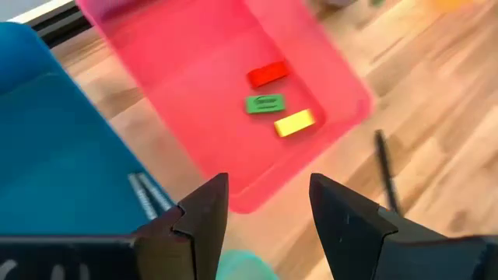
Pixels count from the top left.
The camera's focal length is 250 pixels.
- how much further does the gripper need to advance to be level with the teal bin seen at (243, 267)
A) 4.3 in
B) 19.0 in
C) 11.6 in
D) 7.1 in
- A)
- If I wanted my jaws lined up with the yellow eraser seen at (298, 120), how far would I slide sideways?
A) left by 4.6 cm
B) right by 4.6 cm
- B)
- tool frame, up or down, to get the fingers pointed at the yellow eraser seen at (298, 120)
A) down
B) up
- A)
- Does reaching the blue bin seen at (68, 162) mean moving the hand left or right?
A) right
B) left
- B)
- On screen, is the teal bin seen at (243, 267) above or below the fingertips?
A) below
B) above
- A)
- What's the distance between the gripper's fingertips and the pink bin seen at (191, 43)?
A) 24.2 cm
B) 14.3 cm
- A)
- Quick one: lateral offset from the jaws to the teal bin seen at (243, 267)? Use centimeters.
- left by 1.8 cm
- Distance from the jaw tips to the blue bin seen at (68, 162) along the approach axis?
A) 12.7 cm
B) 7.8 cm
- A)
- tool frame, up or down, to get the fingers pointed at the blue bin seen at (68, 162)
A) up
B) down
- B)
